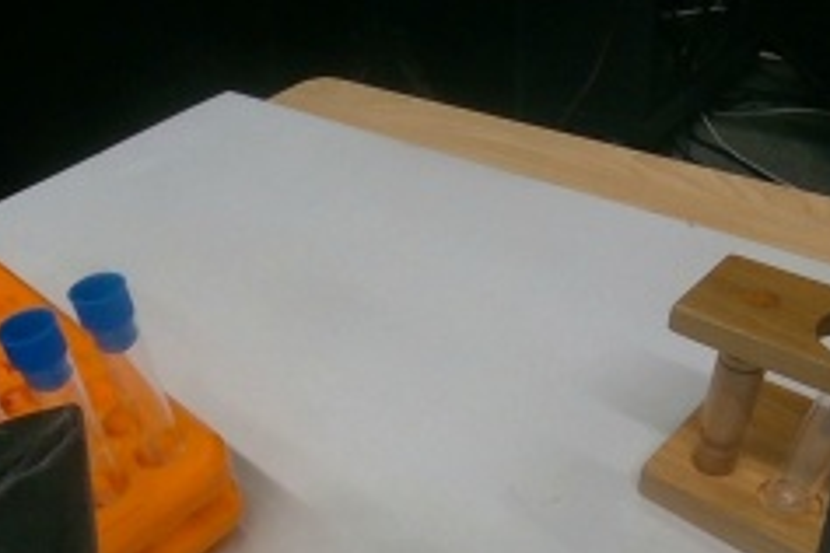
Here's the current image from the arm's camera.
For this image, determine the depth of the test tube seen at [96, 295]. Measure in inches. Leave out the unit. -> 8.4
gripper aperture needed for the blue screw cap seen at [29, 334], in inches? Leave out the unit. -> 0.6
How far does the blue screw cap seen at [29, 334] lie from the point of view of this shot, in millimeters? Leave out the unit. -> 200
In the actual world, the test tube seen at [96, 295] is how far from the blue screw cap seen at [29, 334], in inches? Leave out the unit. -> 0.8
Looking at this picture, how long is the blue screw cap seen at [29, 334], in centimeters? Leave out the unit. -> 2.2
